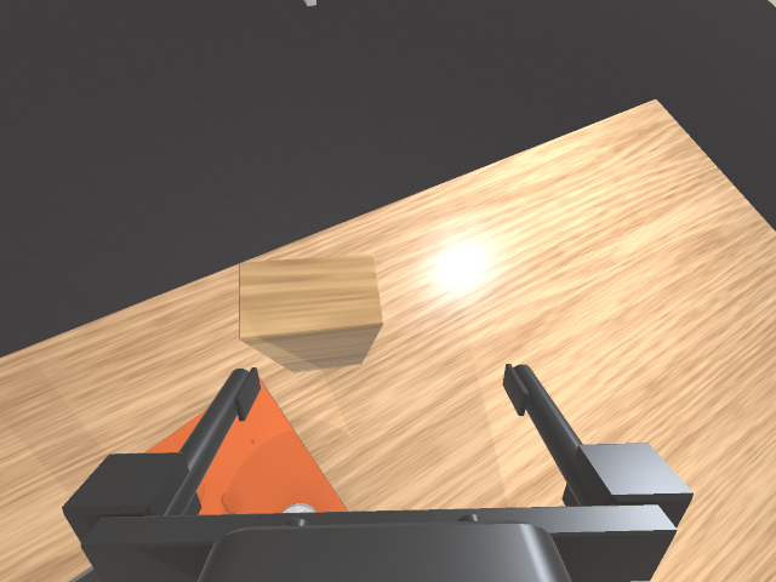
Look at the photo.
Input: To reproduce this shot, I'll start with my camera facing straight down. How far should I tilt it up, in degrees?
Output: 20
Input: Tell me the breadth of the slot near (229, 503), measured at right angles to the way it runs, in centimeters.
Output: 1.2
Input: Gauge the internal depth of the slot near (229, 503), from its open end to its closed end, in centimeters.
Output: 0.6
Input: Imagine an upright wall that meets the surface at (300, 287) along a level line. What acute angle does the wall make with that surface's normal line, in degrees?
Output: 0
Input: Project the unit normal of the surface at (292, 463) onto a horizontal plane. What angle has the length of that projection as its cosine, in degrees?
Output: 90
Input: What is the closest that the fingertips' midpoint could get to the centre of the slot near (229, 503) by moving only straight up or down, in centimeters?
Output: 16.5
